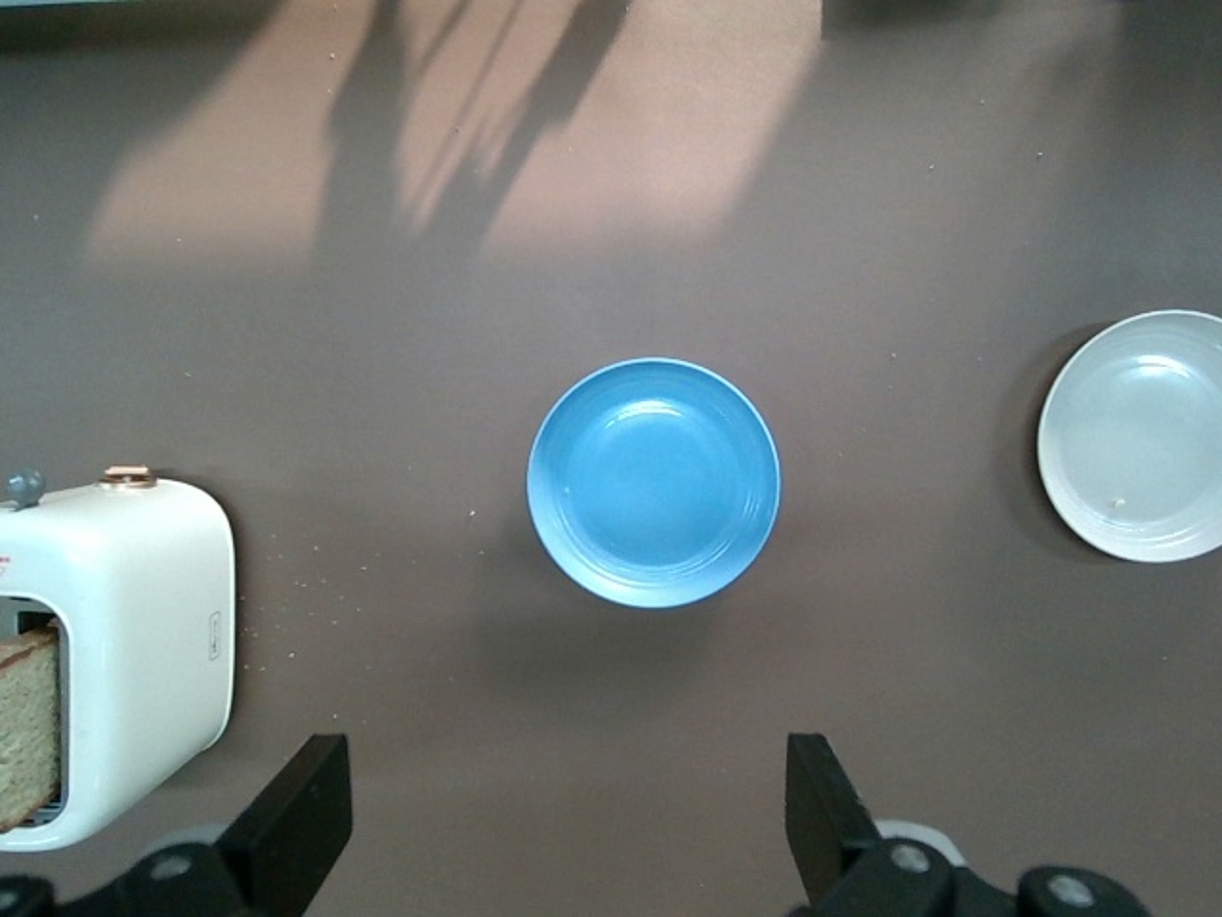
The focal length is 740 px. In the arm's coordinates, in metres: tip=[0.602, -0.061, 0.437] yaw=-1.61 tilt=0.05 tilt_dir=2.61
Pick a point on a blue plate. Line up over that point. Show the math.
Blue plate: pixel (655, 469)
Where the gripper would land: (618, 469)
Offset right in the picture ≈ 0.030 m
Offset up in the picture ≈ 0.000 m
Picture right, in the arm's axes = (cos(yaw), sin(yaw)) = (cos(-1.61), sin(-1.61)) = (-0.039, -0.999)
Picture up, in the arm's axes = (-sin(yaw), cos(yaw)) = (0.999, -0.039)
Move = offset right * picture right + offset up * picture up = 0.030 * (-0.039, -0.999) + 0.000 * (0.999, -0.039) = (-0.001, -0.030) m
New position = tip + move = (0.602, -0.061) + (-0.001, -0.030) = (0.601, -0.091) m
Distance to move = sqrt((-0.001)^2 + (-0.030)^2) = 0.030 m
Lined up before the move (within 0.02 m)? 0.030 >= 0.02, so no
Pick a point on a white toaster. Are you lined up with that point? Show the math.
White toaster: pixel (125, 558)
Where the gripper would land: (618, 469)
Offset right in the picture ≈ -0.320 m
Offset up in the picture ≈ -0.033 m
Picture right, in the arm's axes = (cos(yaw), sin(yaw)) = (cos(-1.61), sin(-1.61)) = (-0.039, -0.999)
Picture up, in the arm's axes = (-sin(yaw), cos(yaw)) = (0.999, -0.039)
Move = offset right * picture right + offset up * picture up = -0.320 * (-0.039, -0.999) + (-0.033) * (0.999, -0.039) = (-0.020, 0.321) m
New position = tip + move = (0.602, -0.061) + (-0.020, 0.321) = (0.582, 0.260) m
Distance to move = sqrt((-0.020)^2 + 0.321^2) = 0.322 m
Lined up (within 0.02 m)? 0.322 >= 0.02, so no
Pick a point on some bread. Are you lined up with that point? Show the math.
Bread: pixel (27, 654)
Where the gripper would land: (618, 469)
Offset right in the picture ≈ -0.354 m
Offset up in the picture ≈ -0.080 m
Picture right, in the arm's axes = (cos(yaw), sin(yaw)) = (cos(-1.61), sin(-1.61)) = (-0.039, -0.999)
Picture up, in the arm's axes = (-sin(yaw), cos(yaw)) = (0.999, -0.039)
Move = offset right * picture right + offset up * picture up = -0.354 * (-0.039, -0.999) + (-0.080) * (0.999, -0.039) = (-0.066, 0.357) m
New position = tip + move = (0.602, -0.061) + (-0.066, 0.357) = (0.536, 0.296) m
Distance to move = sqrt((-0.066)^2 + 0.357^2) = 0.363 m
Lined up (within 0.02 m)? 0.363 >= 0.02, so no
